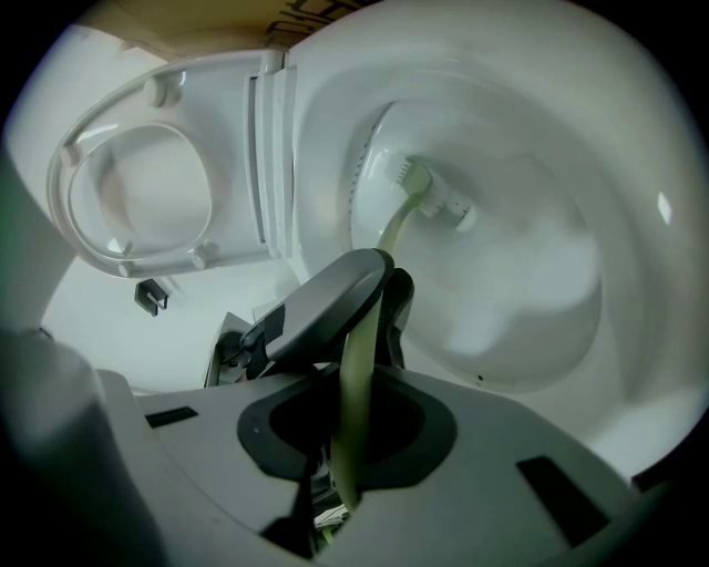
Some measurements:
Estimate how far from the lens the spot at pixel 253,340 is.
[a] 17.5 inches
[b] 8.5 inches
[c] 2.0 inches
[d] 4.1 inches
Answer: [d]
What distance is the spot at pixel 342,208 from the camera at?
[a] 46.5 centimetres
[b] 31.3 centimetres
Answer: [b]
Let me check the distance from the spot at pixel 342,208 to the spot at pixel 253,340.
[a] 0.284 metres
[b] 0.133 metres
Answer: [a]
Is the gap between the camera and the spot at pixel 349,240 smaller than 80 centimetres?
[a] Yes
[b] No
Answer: [a]
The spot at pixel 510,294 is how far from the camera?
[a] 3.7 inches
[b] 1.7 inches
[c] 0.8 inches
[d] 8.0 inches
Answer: [d]
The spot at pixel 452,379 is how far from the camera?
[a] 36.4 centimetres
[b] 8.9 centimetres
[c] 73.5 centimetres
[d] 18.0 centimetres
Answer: [d]
